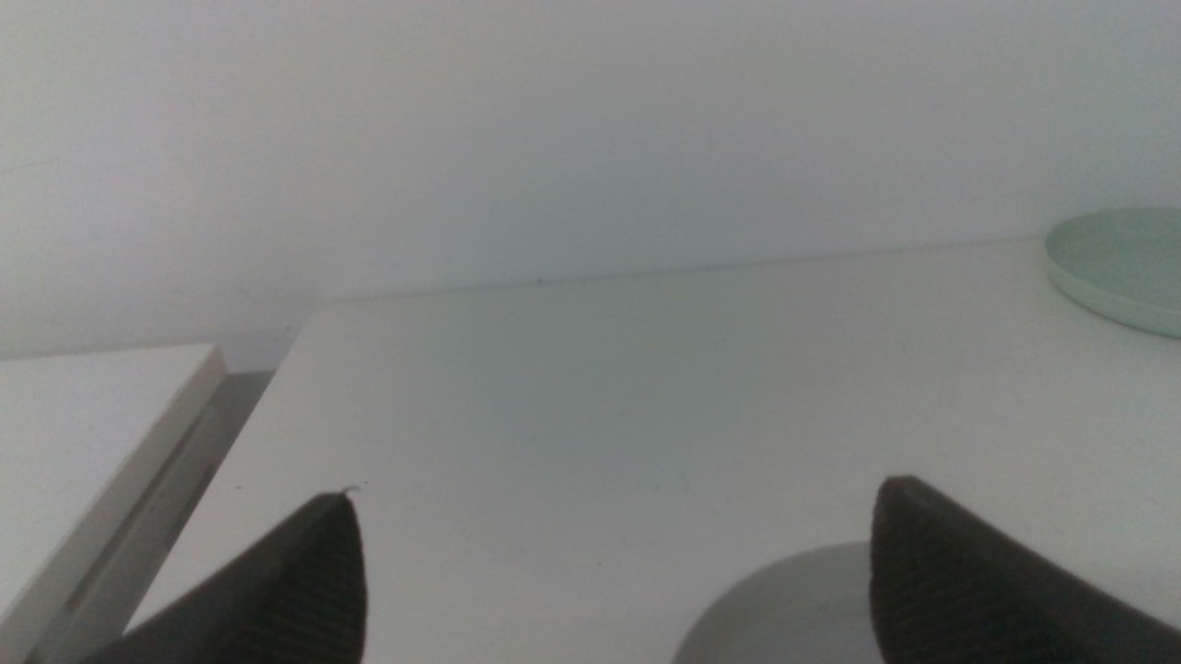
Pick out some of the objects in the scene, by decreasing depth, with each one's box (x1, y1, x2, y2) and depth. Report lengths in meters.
light green plate: [1044, 208, 1181, 338]; 0.593 m
gray plate: [674, 542, 882, 664]; 0.343 m

